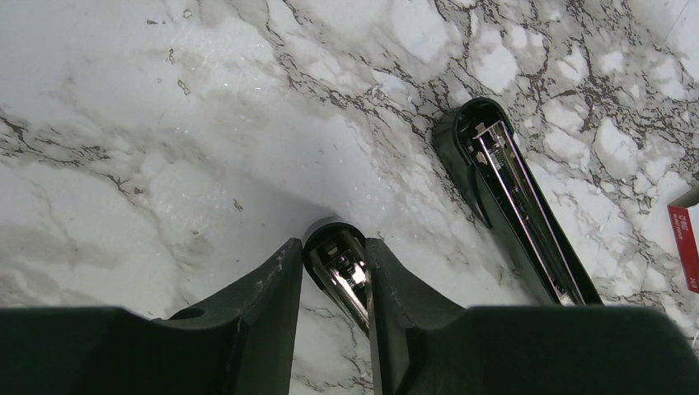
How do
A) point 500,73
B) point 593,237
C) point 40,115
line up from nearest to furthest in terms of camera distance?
point 40,115
point 500,73
point 593,237

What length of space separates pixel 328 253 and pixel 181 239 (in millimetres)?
66

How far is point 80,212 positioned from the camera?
0.15 m

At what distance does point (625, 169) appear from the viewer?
204 millimetres

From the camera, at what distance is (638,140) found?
0.661ft

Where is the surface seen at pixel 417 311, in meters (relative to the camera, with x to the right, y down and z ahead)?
(0.013, 0.023, 0.074)

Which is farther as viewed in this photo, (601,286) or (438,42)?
(601,286)

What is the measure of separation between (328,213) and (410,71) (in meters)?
0.08

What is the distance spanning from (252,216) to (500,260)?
0.443 ft

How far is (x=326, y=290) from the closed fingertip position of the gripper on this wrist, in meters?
0.02

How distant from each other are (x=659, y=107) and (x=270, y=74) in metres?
0.21

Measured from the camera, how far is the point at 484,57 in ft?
0.56

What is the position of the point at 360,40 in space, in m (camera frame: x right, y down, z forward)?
(0.003, -0.071, 0.157)

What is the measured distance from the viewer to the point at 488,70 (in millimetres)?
173

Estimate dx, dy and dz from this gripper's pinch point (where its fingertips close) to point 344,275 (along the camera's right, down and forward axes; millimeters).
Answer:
(4, 12, 2)

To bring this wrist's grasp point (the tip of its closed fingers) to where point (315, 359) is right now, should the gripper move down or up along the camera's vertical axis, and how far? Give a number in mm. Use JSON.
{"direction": "down", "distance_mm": 64}

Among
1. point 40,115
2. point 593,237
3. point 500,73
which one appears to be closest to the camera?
point 40,115

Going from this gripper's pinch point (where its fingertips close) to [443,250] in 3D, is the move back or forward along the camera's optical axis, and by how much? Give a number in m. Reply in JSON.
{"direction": "forward", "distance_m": 0.039}

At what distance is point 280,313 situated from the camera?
94 millimetres

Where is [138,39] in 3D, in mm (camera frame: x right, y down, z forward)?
(-85, -64, 139)

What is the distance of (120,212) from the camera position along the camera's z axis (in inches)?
5.92

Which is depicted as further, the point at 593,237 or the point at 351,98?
the point at 593,237

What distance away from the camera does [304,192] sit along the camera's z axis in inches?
6.53

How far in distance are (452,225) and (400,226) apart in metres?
0.03

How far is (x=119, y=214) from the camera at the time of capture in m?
0.15

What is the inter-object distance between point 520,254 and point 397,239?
0.06 m

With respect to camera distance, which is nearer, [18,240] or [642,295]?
[18,240]
